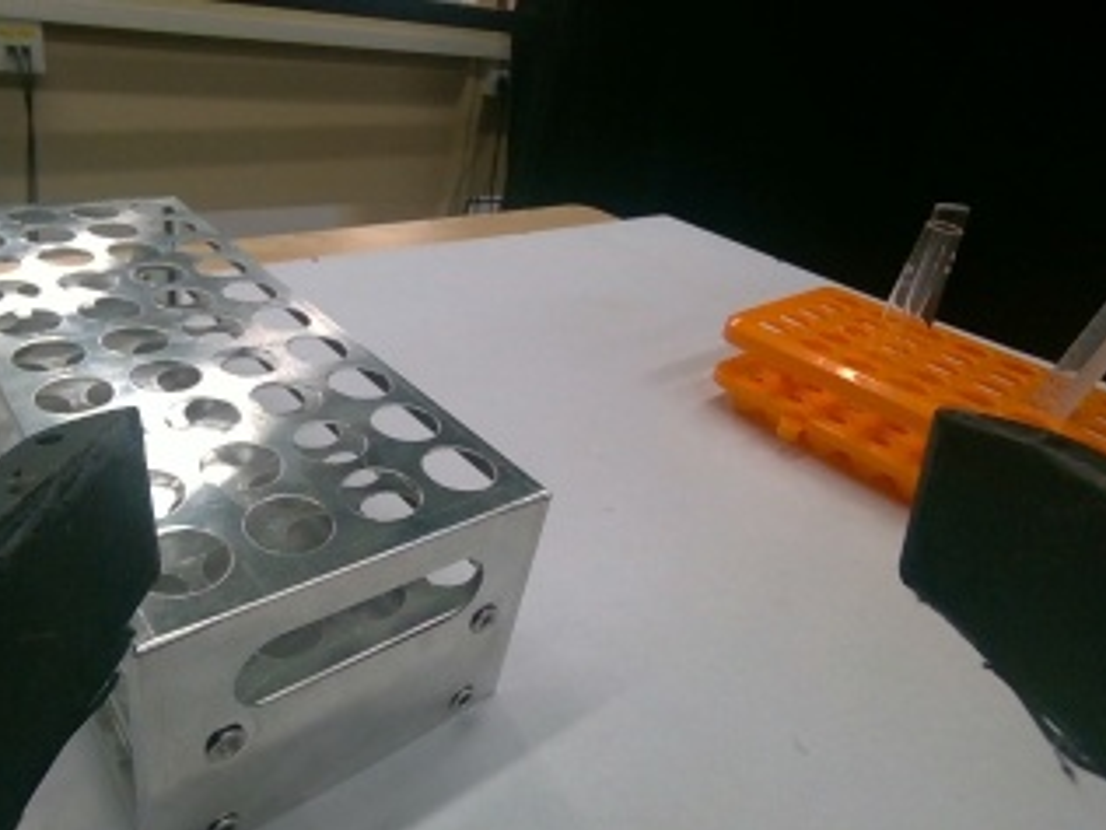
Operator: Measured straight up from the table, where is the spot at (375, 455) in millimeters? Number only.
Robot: 73
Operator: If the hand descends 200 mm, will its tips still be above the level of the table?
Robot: No
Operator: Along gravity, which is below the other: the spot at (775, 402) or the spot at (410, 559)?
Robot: spot at (775, 402)
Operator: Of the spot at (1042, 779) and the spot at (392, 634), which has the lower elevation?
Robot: spot at (1042, 779)
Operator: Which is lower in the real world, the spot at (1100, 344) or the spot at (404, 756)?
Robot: spot at (404, 756)
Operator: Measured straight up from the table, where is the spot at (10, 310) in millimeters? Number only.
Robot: 74
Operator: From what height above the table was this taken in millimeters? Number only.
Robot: 179
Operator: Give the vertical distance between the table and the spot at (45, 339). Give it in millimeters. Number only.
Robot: 74
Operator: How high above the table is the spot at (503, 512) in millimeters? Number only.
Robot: 70
